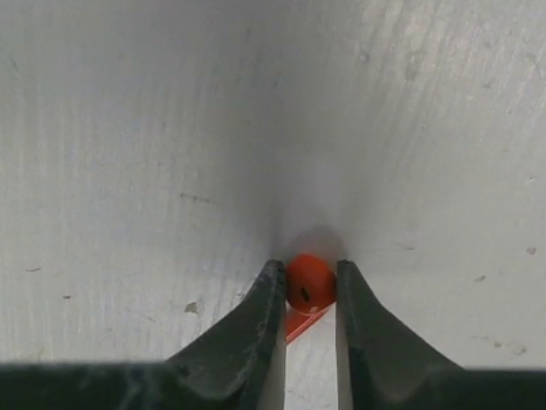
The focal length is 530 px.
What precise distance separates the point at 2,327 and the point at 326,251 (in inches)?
3.88

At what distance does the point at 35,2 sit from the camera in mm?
119

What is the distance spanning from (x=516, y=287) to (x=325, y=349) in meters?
0.062

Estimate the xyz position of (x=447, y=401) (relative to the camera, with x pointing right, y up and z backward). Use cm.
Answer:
(1.2, -1.3, -3.5)

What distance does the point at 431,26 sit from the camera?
0.120 m

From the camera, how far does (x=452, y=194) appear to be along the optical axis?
0.459ft

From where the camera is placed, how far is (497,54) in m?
0.122

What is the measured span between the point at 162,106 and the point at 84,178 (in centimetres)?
2.9

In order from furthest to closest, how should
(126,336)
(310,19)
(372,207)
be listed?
1. (126,336)
2. (372,207)
3. (310,19)

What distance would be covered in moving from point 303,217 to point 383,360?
68mm

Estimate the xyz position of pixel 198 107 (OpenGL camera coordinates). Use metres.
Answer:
(-0.018, 0.023, -0.130)

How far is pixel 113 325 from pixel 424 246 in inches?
3.73

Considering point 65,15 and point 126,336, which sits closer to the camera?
point 65,15

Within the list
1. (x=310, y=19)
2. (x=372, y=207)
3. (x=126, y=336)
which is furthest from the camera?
(x=126, y=336)

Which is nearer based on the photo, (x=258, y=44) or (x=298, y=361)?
(x=258, y=44)

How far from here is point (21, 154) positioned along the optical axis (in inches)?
5.36

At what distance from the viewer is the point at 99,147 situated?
0.135 m

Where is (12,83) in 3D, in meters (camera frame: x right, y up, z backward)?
(-0.060, 0.028, -0.128)

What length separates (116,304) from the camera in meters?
0.158

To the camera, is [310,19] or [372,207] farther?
[372,207]

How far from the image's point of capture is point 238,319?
0.330 feet

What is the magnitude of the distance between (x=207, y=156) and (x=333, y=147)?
0.105 feet

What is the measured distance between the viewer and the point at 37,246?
0.149 metres
